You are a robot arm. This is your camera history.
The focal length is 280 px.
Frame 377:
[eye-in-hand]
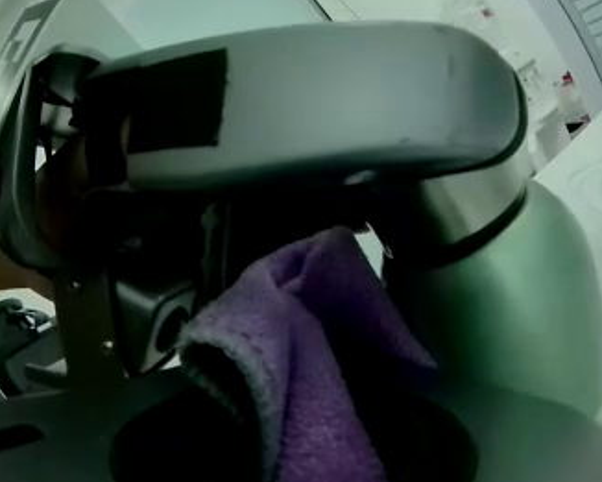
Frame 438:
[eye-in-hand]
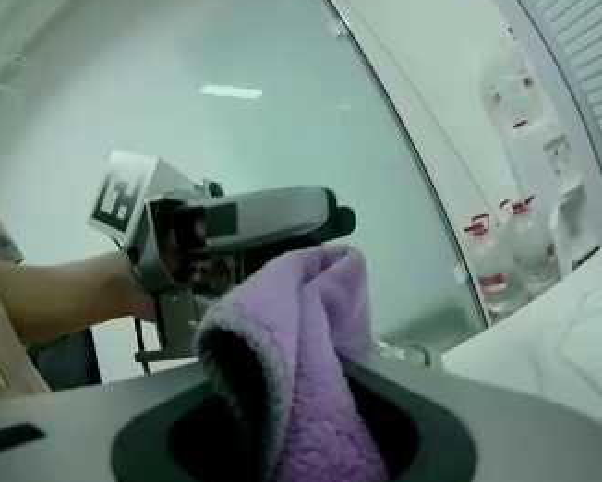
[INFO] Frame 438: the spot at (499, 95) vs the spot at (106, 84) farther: the spot at (106, 84)
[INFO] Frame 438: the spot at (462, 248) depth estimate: 134.0 centimeters
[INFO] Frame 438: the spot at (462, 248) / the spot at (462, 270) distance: 12.1 centimeters
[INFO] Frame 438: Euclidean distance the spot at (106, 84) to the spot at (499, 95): 265.6 centimeters
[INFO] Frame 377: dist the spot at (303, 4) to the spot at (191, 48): 148.9 centimeters
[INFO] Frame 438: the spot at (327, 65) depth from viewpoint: 129.1 centimeters
